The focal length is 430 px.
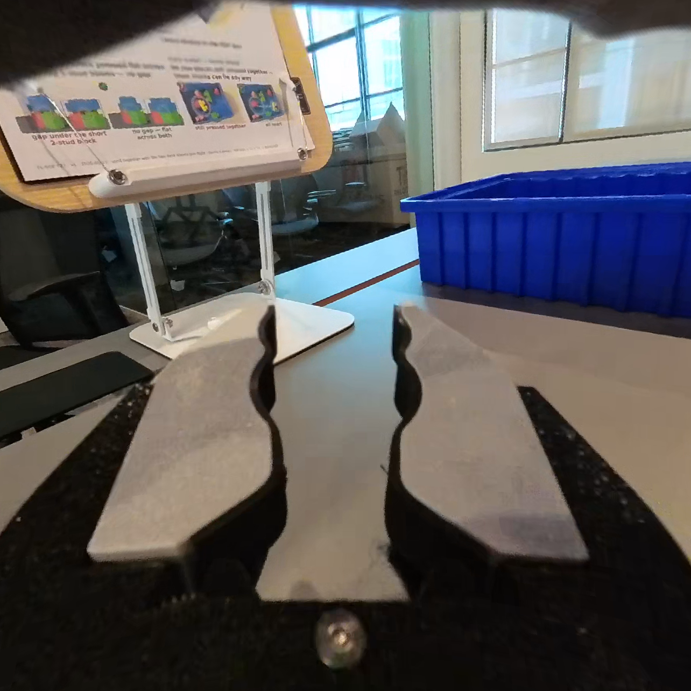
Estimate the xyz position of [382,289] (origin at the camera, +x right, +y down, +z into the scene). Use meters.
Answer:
(0.045, -0.071, 0.542)

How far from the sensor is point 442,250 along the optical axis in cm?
50.6

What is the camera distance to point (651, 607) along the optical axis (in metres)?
0.058

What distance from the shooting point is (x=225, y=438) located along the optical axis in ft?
0.264

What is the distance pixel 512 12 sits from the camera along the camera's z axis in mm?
3660

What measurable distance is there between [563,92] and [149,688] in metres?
4.587

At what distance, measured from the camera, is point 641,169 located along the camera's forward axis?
0.553m

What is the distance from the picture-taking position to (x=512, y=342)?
36.7 centimetres

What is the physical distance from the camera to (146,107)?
35.5 centimetres

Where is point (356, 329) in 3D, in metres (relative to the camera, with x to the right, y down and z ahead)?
(0.010, -0.017, 0.431)

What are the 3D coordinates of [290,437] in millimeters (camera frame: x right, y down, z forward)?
(-36, 58, 279)

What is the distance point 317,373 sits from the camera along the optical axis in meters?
0.356

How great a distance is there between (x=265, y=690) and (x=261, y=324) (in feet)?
0.263

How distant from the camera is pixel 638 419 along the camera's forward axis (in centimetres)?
26.0
